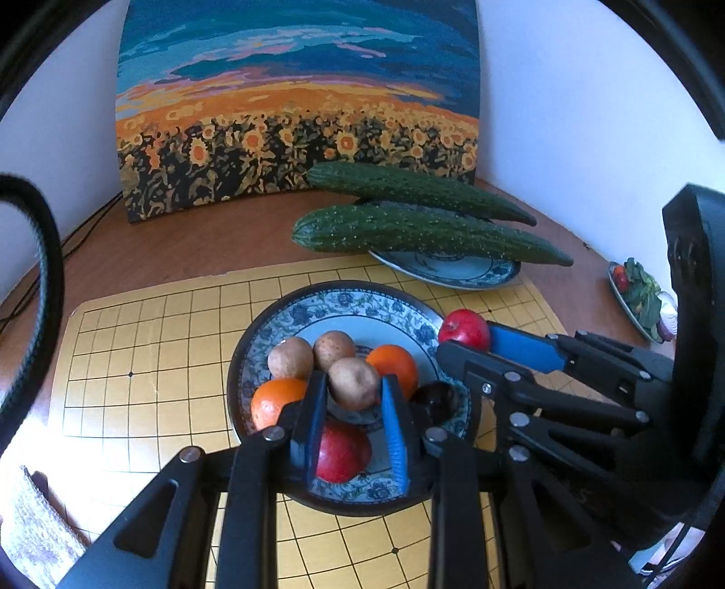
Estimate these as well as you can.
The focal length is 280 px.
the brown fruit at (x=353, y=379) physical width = 0.8 in
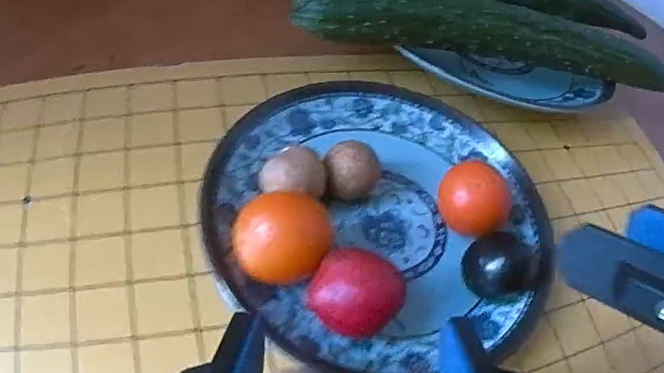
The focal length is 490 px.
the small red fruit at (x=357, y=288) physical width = 1.2 in
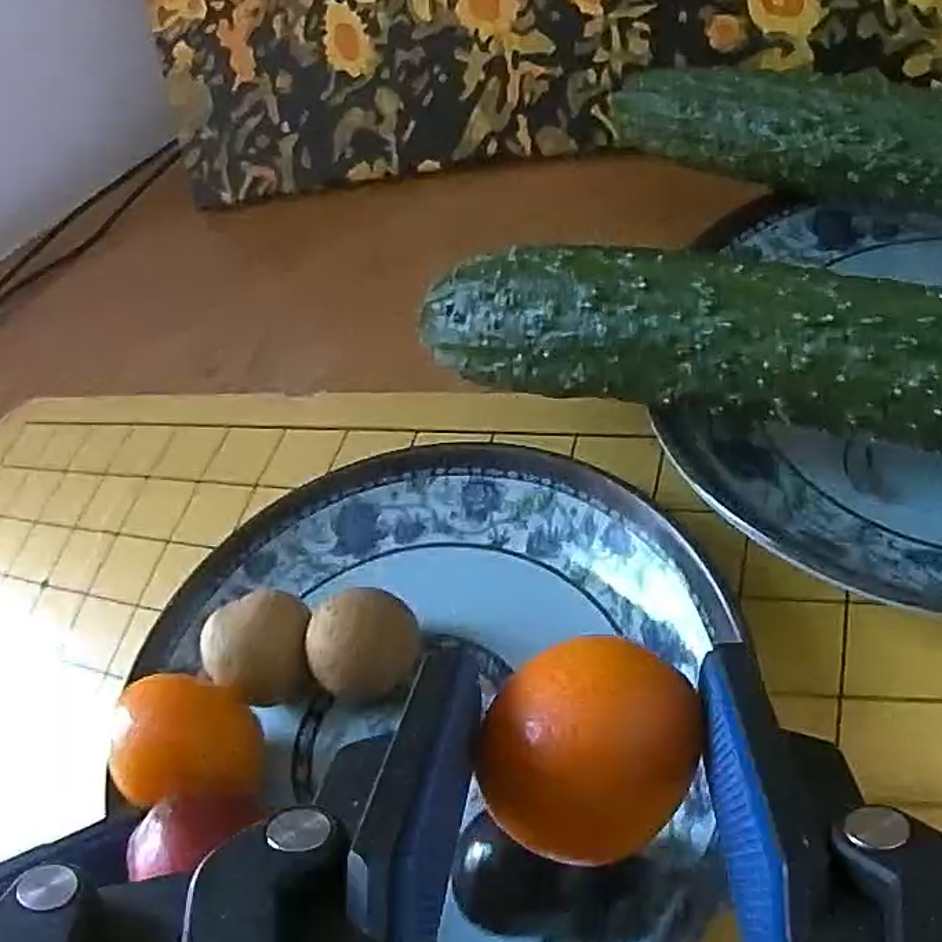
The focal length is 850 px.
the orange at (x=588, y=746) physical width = 1.1 in
